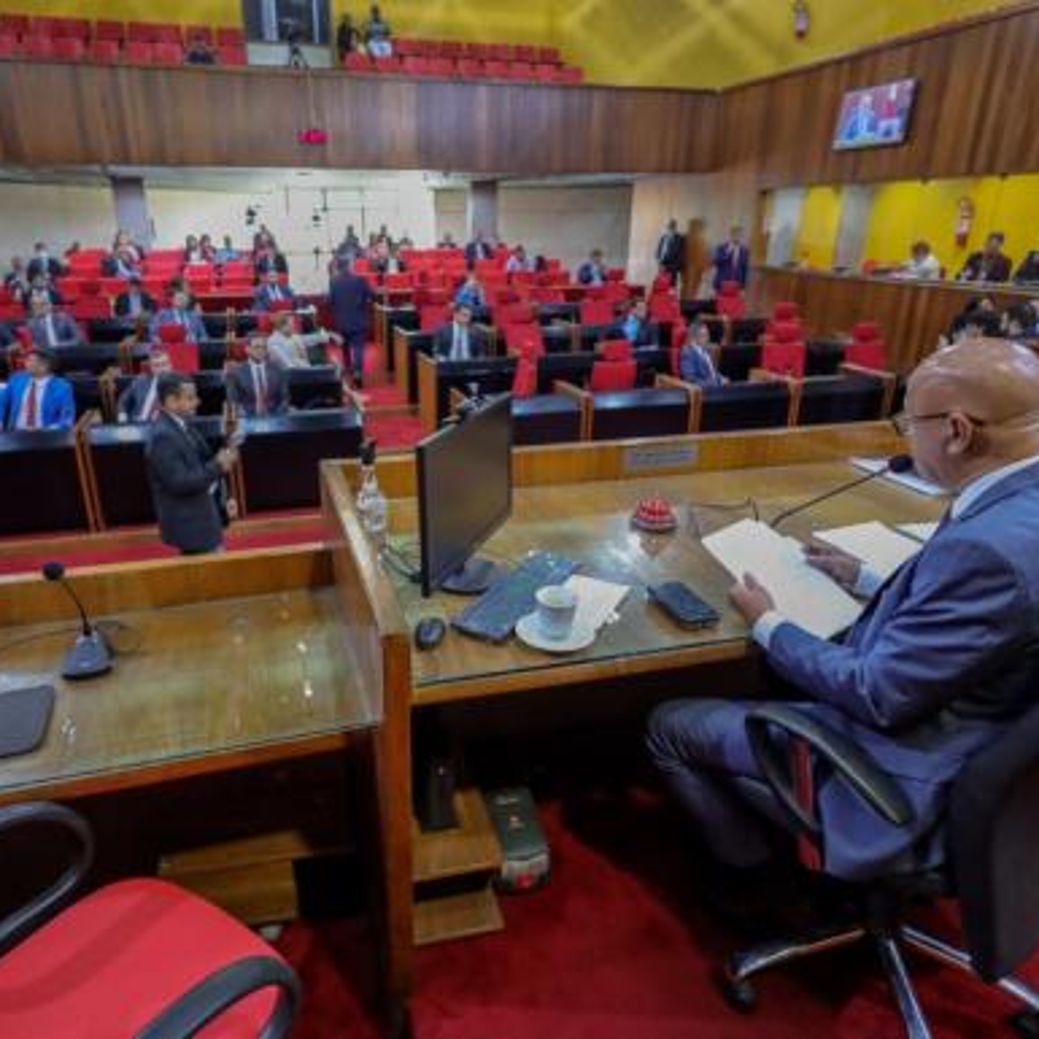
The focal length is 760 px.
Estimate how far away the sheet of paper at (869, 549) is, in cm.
205.1
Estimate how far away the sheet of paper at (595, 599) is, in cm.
181.0
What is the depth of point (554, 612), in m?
1.629
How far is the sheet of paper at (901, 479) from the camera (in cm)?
256.1
